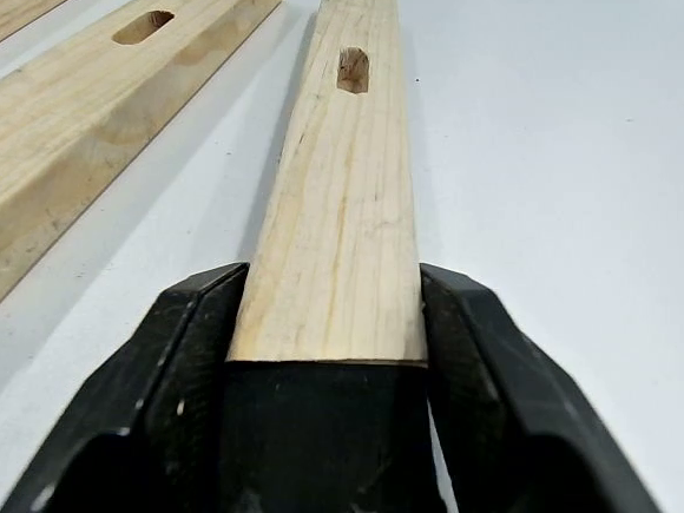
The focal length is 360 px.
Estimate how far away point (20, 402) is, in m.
0.077
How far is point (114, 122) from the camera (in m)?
0.112
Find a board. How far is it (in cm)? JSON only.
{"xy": [52, 130], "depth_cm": 9.9}
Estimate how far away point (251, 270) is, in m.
0.084
